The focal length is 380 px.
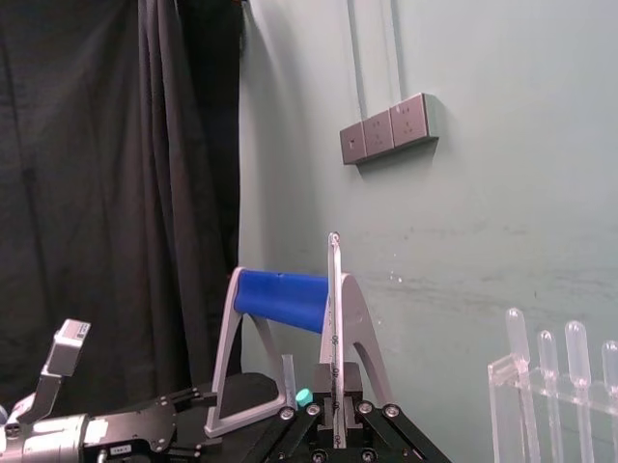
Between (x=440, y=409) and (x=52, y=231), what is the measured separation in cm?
116.6

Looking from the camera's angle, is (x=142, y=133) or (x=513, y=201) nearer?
(x=513, y=201)

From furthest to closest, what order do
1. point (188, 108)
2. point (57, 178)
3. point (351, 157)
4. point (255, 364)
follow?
point (255, 364) > point (57, 178) > point (188, 108) > point (351, 157)

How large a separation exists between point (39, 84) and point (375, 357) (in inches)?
50.11

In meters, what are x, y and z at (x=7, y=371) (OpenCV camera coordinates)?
(-0.868, 0.382, 1.071)

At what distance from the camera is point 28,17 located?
113.0 centimetres

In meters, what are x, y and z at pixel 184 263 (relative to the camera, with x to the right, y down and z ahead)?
(-0.337, 0.069, 1.002)

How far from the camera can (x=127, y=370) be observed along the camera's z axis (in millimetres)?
1145

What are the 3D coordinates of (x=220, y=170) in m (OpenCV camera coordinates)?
(-0.315, -0.231, 1.299)

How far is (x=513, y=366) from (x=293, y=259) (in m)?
0.95

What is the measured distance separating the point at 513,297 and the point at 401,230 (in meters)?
0.28

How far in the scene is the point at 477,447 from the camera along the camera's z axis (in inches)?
29.43

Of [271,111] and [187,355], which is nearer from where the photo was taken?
[187,355]

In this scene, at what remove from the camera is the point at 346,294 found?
0.44 m

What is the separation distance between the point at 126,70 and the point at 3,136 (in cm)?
40.9

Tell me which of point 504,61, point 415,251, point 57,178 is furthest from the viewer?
point 57,178

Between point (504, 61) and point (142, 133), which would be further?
point (142, 133)

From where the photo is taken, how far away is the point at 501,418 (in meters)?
0.35

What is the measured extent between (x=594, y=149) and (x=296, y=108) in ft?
2.67

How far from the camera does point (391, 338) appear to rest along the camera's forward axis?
0.92 metres

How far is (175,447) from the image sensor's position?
1.394 feet

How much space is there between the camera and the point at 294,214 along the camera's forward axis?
1.22 m

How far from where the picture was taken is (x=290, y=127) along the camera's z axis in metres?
1.20
